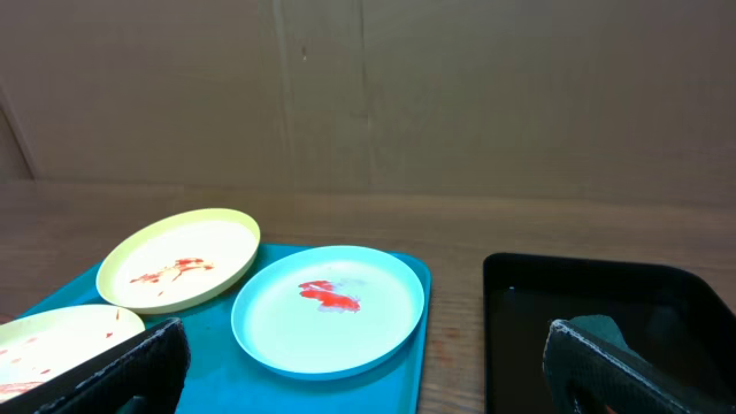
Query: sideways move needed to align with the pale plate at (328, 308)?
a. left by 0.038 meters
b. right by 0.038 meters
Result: a.
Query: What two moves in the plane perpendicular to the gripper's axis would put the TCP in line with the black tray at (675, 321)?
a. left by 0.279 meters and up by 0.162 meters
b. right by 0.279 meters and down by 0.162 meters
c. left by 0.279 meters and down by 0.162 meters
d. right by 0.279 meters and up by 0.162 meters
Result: b.
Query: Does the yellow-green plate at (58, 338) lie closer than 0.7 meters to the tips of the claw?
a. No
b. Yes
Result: b.
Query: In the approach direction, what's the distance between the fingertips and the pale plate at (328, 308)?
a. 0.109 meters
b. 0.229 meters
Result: b.
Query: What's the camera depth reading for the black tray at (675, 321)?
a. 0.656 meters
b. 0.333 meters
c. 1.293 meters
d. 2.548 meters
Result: b.
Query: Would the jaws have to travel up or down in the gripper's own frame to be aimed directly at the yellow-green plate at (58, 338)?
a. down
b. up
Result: a.
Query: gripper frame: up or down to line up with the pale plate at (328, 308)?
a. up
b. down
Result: b.
